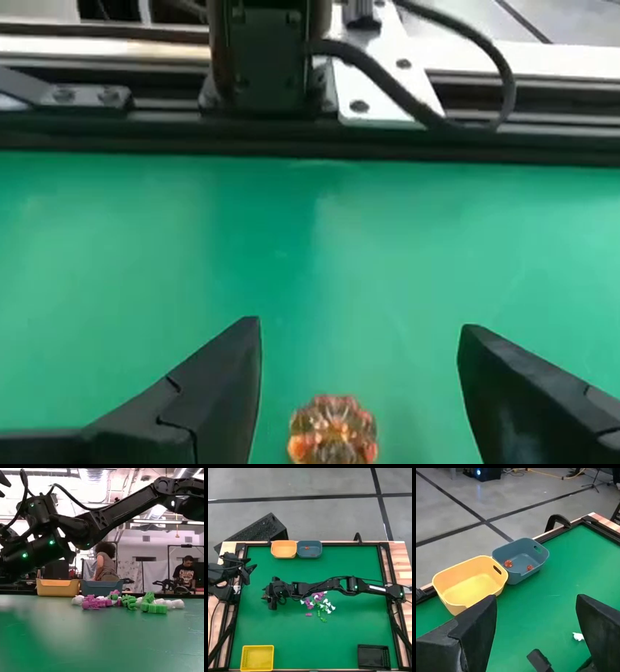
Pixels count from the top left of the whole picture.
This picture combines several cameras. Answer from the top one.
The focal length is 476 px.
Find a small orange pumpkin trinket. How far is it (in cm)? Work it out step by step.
Pixel: (332, 440)
Edge pixels: (288, 440), (378, 440)
Size in pixels = 378 - 288 = 90 px
Actual size: about 2.3 cm
Depth = focal length * actual size / size in pixels = 476 * 2.3 / 90 = 12.2 cm
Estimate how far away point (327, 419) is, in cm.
12.2
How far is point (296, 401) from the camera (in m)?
0.131
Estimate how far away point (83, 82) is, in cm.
25.1
